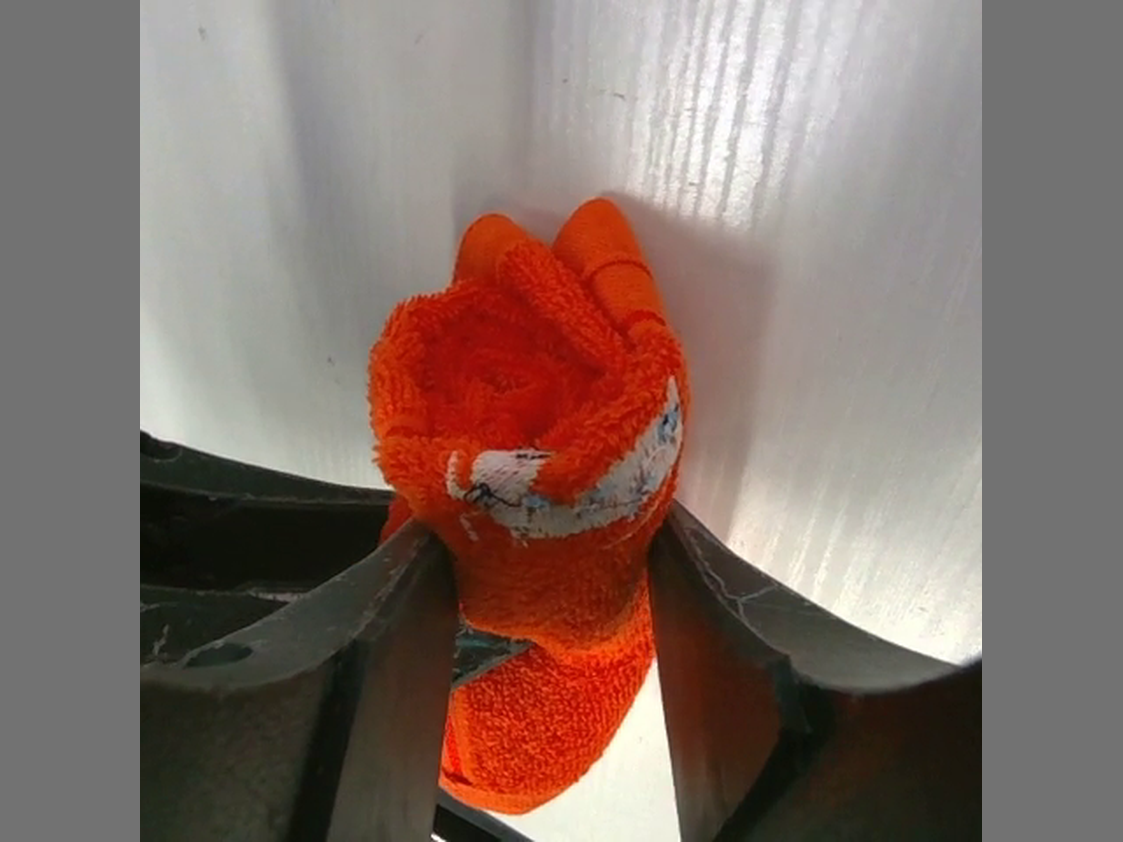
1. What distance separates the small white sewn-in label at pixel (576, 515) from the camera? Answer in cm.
about 11.2 centimetres
